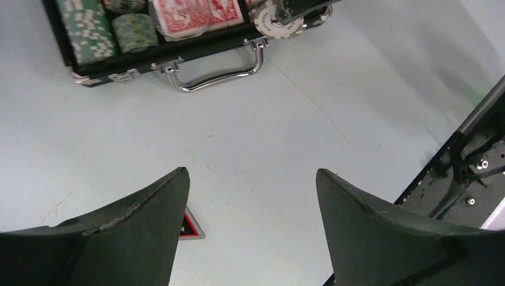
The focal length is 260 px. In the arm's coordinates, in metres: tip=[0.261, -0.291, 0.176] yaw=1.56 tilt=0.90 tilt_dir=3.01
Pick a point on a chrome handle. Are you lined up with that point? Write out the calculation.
Chrome handle: at (169, 68)
Spot straight below the gripper: (230, 159)
Gap right in the image: about -0.068 m
Gap up in the image: about 0.100 m
Image right, in the arm's axes = (cos(yaw), sin(yaw)) = (cos(1.56), sin(1.56)) = (0.011, 1.000)
Image up, in the arm's axes = (-sin(yaw), cos(yaw)) = (-1.000, 0.011)
Move = gap right * image right + gap up * image up = -0.068 * (0.011, 1.000) + 0.100 * (-1.000, 0.011) = (-0.101, -0.067) m
New position = tip + move = (0.261, -0.291) + (-0.101, -0.067) = (0.160, -0.358) m
Length of the move = sqrt((-0.101)^2 + (-0.067)^2) = 0.121 m
Lined up (within 0.02 m)? 0.121 >= 0.02, so no
